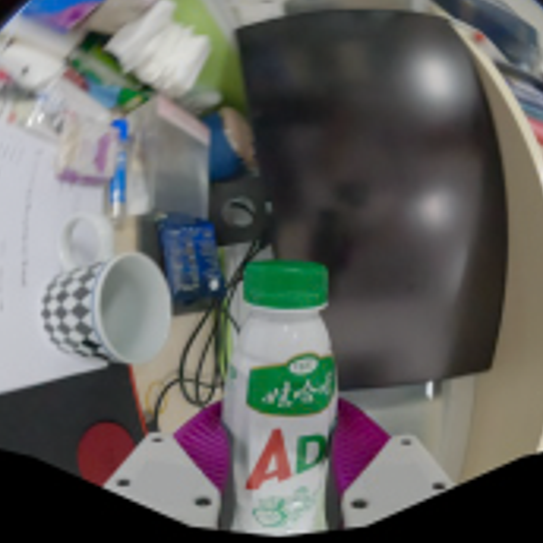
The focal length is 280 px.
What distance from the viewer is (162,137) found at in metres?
0.29

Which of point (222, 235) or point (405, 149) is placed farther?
point (222, 235)

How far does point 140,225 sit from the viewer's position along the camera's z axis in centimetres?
31.5

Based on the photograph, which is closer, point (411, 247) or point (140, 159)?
point (140, 159)

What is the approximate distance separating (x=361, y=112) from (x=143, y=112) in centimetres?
26.8

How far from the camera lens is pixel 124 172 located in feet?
0.88

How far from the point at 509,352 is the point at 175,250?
0.49m

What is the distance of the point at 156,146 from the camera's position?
27.8 cm

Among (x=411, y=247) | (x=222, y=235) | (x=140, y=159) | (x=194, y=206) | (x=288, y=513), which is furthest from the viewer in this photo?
(x=222, y=235)

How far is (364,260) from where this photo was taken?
32.5 cm

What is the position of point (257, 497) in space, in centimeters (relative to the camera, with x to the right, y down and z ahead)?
(-0.7, 10.2, 9.4)

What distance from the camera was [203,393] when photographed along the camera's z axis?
41.0 centimetres

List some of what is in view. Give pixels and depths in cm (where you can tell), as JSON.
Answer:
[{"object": "blue box", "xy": [194, 260], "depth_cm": 37.0}, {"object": "small white bottle", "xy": [282, 408], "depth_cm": 9.5}, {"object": "white table", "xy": [52, 377]}, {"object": "white cup", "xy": [112, 304], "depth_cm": 21.5}]

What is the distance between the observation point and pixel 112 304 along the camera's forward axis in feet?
0.71

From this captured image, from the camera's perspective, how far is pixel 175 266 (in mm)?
344

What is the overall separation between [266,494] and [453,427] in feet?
1.59

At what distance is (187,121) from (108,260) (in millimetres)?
263

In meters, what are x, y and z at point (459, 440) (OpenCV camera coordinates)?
(0.366, 0.325, 0.361)
